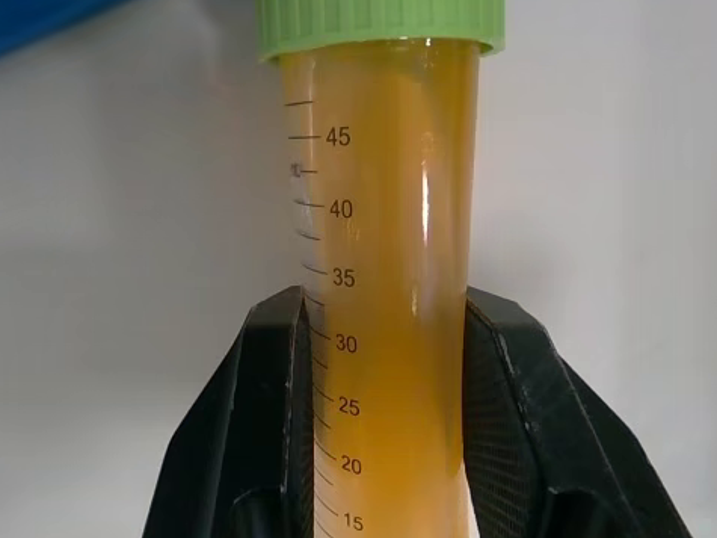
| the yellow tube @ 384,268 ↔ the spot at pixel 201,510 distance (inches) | 1.5 |
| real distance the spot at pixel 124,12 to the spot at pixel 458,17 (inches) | 2.3 |
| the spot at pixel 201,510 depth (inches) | 2.3 |
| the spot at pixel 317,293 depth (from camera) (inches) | 3.4 |
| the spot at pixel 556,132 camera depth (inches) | 4.0 |
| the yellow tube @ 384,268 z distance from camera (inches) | 3.2 |
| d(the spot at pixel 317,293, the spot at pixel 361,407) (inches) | 0.7 |
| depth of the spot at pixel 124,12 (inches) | 3.9 |
